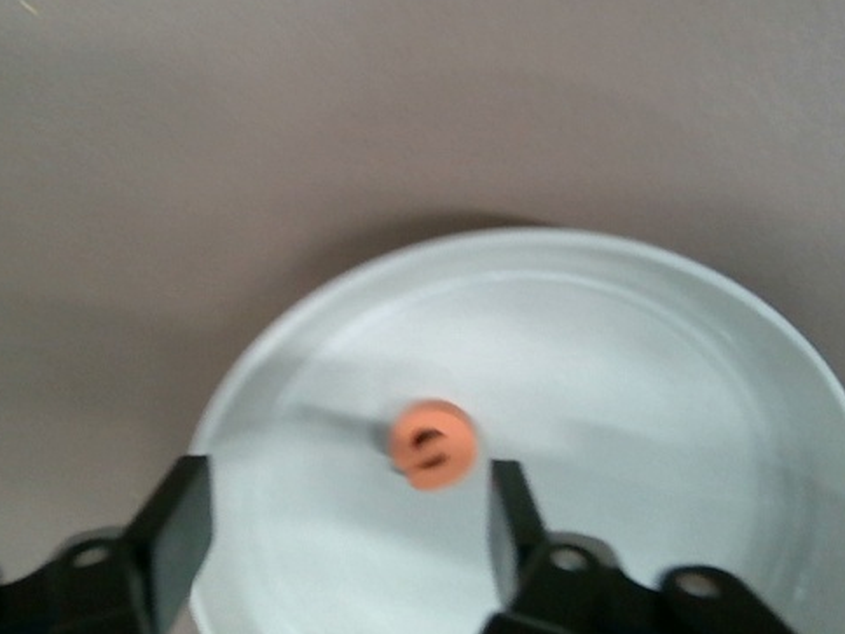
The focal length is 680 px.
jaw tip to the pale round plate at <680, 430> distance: 10 cm
